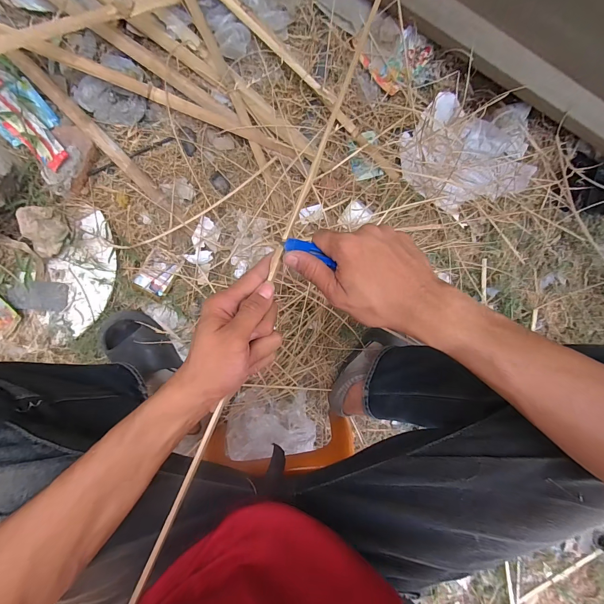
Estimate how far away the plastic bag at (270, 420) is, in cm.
71.3
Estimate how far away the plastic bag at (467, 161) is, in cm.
69.3
